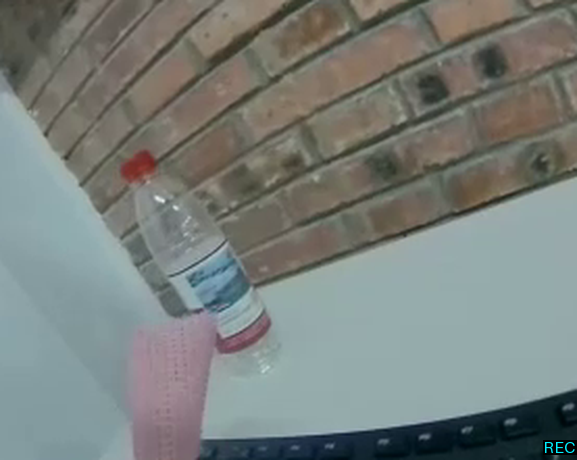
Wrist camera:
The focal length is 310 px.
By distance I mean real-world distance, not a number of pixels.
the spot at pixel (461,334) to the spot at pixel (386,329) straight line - 63 millimeters
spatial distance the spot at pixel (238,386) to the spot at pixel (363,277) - 189 millimeters
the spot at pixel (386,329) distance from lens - 273 millimeters
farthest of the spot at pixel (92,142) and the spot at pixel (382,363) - The spot at pixel (92,142)
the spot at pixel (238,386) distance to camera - 277 millimeters
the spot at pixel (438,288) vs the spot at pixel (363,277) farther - The spot at pixel (363,277)
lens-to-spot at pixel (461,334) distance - 231 millimeters
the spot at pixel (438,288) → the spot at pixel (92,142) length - 511 millimeters
